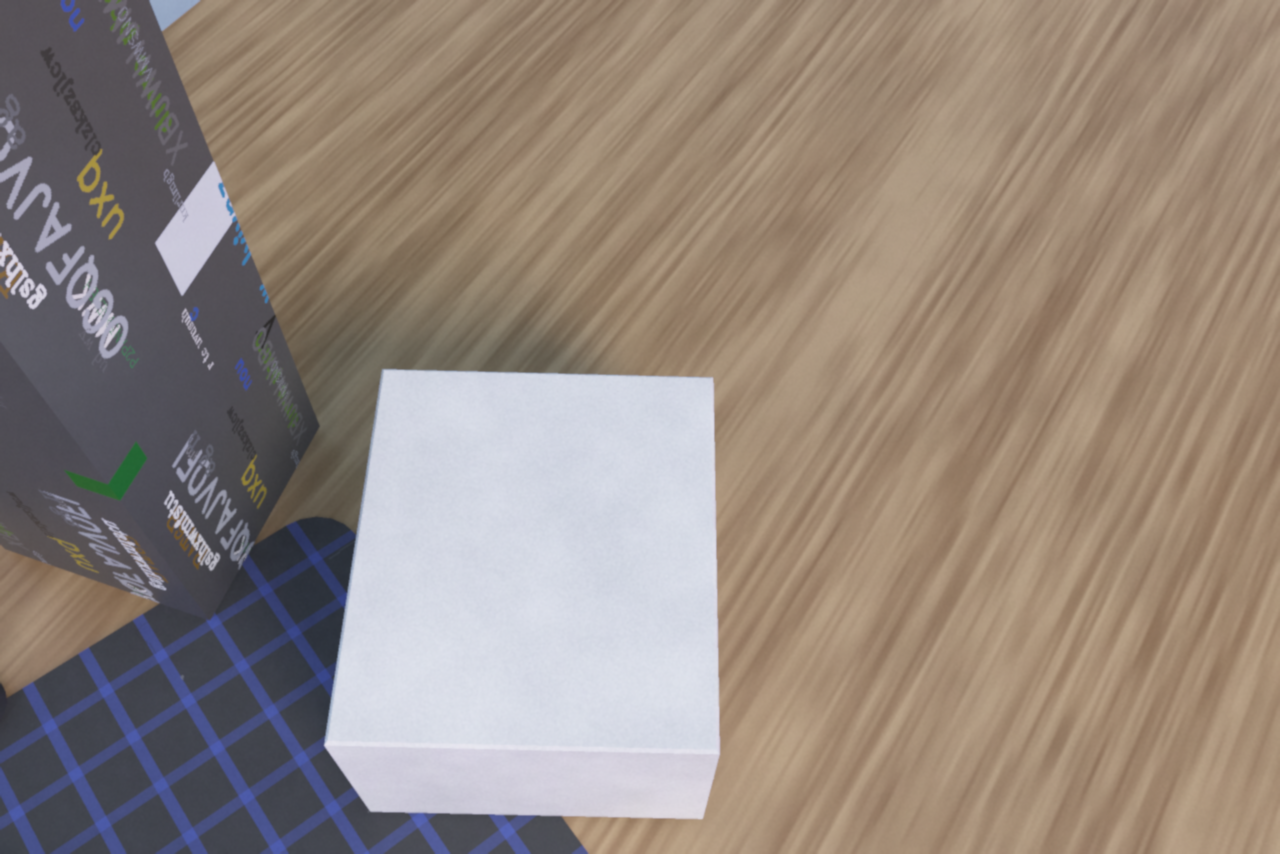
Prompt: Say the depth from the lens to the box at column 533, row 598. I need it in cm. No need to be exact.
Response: 30 cm.

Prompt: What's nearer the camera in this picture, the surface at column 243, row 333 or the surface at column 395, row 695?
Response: The surface at column 395, row 695.

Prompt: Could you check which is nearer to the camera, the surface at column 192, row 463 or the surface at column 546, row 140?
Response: The surface at column 192, row 463.

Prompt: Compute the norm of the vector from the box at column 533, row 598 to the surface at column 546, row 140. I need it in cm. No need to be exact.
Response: 23 cm.

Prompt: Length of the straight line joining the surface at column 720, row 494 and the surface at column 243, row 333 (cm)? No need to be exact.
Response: 15 cm.

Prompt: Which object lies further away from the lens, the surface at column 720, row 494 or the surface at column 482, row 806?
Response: The surface at column 720, row 494.

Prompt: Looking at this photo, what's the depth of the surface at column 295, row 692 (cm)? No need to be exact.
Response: 35 cm.

